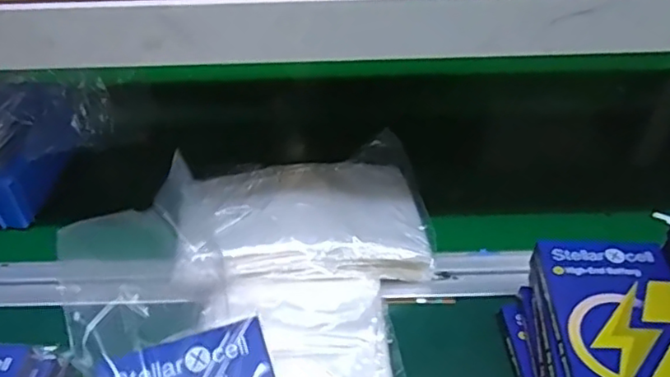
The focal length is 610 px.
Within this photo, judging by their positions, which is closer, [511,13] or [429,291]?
[511,13]

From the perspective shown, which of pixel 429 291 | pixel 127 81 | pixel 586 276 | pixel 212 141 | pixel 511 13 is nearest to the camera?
pixel 511 13

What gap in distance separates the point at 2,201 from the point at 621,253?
1.493ft

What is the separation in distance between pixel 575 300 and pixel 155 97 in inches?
15.60

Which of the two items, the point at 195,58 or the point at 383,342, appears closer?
the point at 195,58

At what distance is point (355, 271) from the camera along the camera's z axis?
444 mm

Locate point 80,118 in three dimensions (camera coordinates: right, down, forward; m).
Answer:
(-0.191, -0.052, 0.451)

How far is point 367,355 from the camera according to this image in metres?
0.395

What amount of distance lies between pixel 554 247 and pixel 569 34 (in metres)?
0.135

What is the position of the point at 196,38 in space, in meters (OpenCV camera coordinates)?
(-0.080, -0.086, 0.353)

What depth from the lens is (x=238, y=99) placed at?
24.28 inches

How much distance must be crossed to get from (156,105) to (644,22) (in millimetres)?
402

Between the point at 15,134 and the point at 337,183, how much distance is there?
0.813ft

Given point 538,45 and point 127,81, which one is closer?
point 538,45

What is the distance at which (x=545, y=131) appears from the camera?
0.820m

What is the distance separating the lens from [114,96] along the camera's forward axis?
550 millimetres

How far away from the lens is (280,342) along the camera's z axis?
0.392m

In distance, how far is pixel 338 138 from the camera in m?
0.711

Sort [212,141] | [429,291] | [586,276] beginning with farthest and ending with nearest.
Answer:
[212,141] > [429,291] > [586,276]

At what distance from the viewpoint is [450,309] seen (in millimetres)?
452

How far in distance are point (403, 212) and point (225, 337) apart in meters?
0.237

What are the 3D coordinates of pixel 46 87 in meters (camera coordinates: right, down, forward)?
(-0.215, -0.075, 0.448)

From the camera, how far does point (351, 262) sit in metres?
0.440
